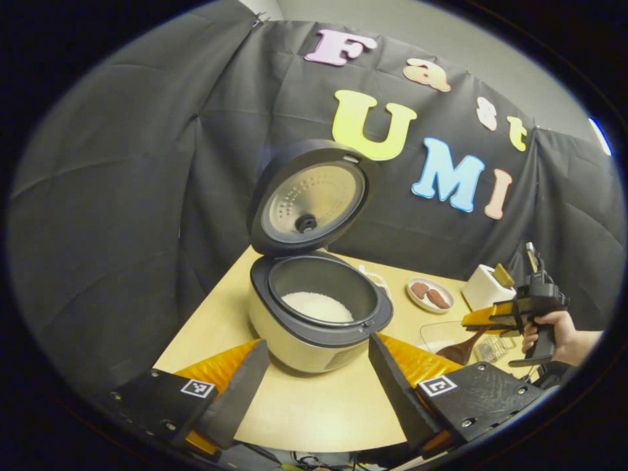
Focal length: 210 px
Q1. Estimate how far from the lens the spot at pixel (467, 235) is.
A1. 92.7 centimeters.

Q2. Please report the distance between the lens and the spot at pixel (278, 196).
A2. 34.0 centimeters.

Q3. Roughly how far is the spot at pixel (252, 114) from the spot at pixel (278, 196) in the actual scene?
A3. 62.8 centimeters.

Q4. Tell me how far into the scene the spot at pixel (487, 174) sits, measured from the camera.
A4. 78.6 centimeters.

Q5. Let me know the depth of the spot at pixel (271, 135).
A5. 74.5 centimeters.

Q6. What depth would a depth sensor at the camera report for the spot at pixel (252, 114)?
A6. 69.2 centimeters.

